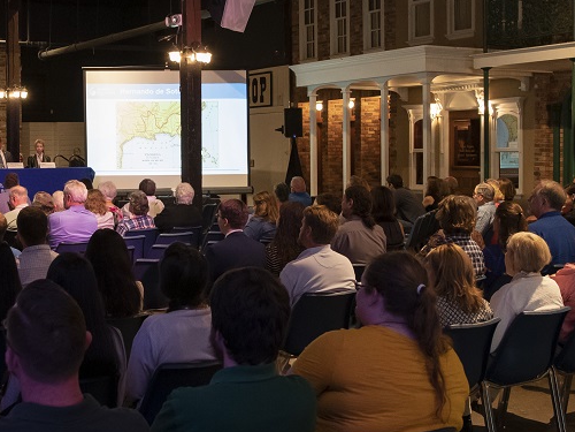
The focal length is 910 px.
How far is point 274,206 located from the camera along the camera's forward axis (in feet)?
25.2

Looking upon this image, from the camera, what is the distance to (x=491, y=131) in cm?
1522

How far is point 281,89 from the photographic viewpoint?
58.7 ft

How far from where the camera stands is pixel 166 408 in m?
2.43

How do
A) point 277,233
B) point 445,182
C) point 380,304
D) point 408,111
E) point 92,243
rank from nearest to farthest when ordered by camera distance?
point 380,304
point 92,243
point 277,233
point 445,182
point 408,111

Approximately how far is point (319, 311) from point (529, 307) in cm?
108

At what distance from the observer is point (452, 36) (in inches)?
571

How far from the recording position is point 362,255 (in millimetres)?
6328

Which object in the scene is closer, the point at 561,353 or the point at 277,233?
the point at 561,353

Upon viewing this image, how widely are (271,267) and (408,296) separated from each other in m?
3.32

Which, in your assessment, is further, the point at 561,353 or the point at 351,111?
the point at 351,111

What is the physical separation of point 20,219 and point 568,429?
3.20 m

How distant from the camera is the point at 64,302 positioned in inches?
87.1

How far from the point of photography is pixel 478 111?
15.3 m

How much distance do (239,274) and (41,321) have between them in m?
0.67

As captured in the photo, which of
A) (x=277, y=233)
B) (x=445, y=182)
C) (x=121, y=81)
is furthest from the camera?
(x=121, y=81)

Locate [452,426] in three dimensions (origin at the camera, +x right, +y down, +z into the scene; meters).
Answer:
(0.49, 0.63, 2.86)

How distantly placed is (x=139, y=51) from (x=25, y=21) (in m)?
2.89

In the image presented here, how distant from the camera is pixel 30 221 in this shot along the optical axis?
4.86 m

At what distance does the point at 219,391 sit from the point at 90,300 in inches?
47.5

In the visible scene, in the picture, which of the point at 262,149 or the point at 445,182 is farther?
the point at 262,149

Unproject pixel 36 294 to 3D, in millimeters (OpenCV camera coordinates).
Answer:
(-622, 194, 2218)

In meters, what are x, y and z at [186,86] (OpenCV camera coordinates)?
(-1.26, -1.61, 11.27)
